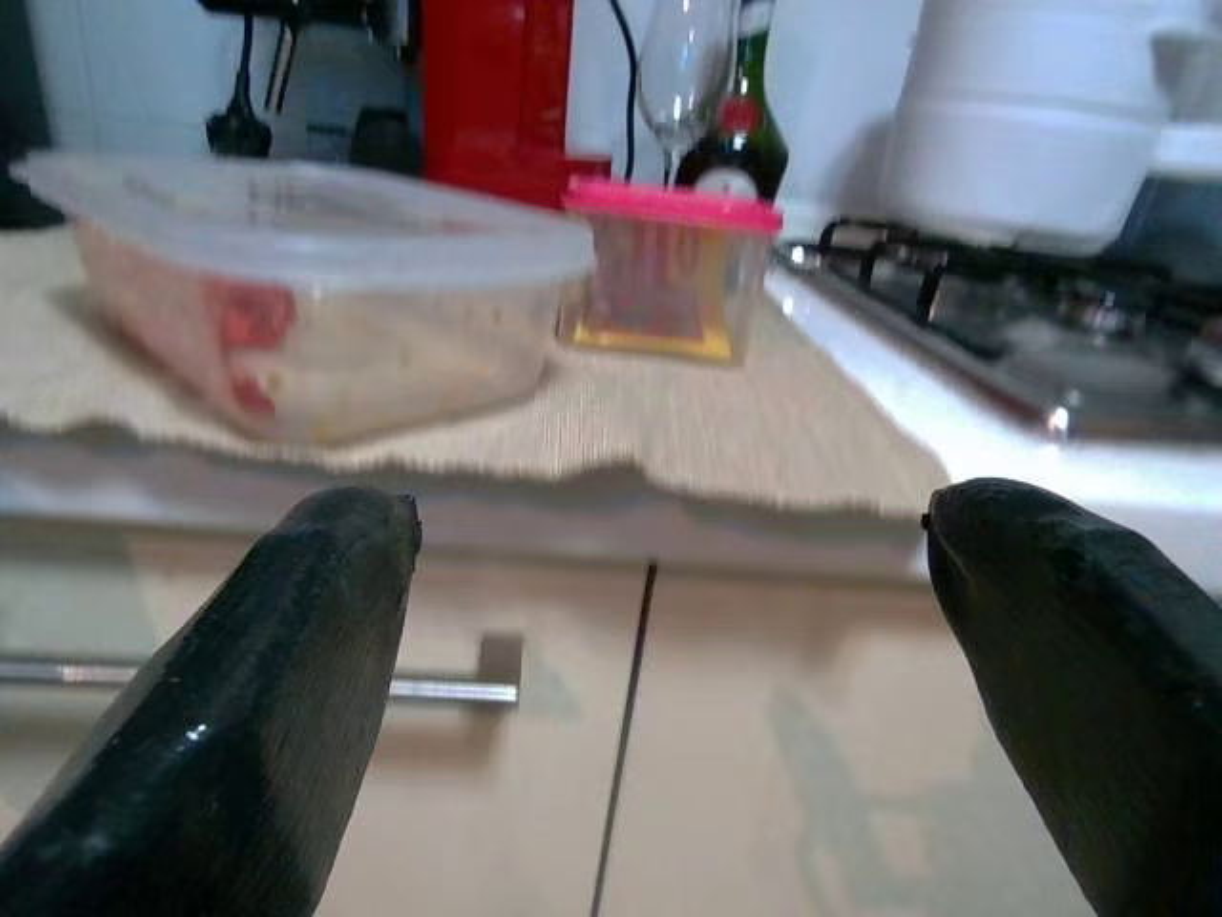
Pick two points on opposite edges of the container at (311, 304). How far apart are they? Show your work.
Actual size ≈ 16.6 cm
Endpoints: (94, 290), (557, 320)
Apparent size = √((557 - 94)² + (320 - 290)²) = 464 px
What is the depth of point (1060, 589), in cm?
7.2
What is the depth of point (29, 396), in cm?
22.0
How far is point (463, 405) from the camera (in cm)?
24.8
